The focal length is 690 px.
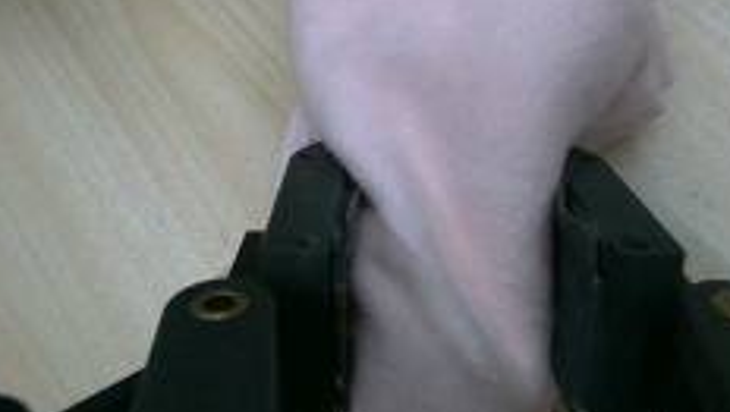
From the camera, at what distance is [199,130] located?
5.13 inches

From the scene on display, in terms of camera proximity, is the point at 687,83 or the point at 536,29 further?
the point at 687,83

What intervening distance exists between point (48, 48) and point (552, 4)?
4.29 inches

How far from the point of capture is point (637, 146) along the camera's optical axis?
0.11m

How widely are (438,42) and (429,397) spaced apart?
4.2cm

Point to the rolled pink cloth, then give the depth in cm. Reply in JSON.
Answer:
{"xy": [473, 95], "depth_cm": 8.1}

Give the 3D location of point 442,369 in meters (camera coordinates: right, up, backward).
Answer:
(0.009, -0.019, -0.080)

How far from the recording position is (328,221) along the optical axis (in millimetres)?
76

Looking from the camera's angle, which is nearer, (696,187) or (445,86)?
(445,86)

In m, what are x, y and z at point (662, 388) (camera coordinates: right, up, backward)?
(0.030, -0.018, -0.070)

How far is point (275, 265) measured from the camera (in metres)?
0.07

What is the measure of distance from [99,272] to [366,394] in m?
0.07

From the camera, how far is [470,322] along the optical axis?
7.8 cm

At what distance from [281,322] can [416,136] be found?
27 mm

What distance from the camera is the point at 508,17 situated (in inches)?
3.16

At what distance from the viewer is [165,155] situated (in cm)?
13.1

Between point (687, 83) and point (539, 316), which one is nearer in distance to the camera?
point (539, 316)

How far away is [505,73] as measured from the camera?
0.261 ft
